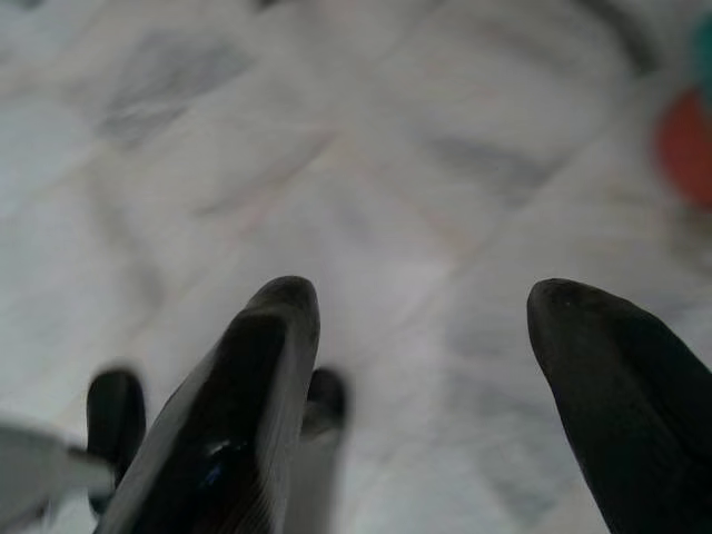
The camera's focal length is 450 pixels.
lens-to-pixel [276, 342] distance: 0.066 meters
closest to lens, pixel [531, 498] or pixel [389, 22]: Pixel [531, 498]
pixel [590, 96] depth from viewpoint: 0.885 meters
